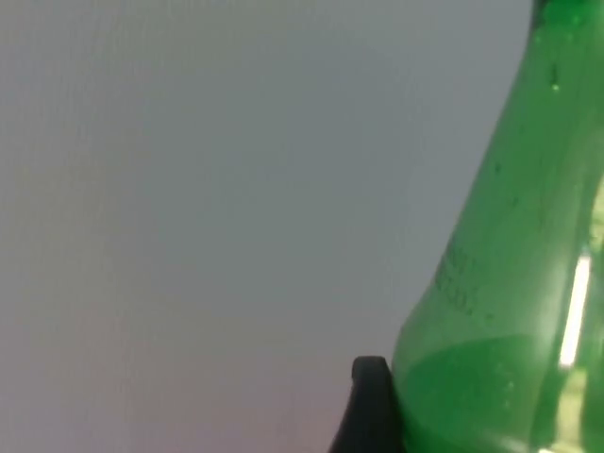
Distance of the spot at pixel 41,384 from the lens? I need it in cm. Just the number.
19.0
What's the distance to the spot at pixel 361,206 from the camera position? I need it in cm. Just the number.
27.8
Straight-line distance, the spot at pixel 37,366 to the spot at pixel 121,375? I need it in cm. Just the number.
3.0
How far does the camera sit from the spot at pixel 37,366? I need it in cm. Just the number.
18.8
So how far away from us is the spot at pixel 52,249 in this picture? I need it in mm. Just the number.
185
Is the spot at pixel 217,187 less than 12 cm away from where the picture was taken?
nope
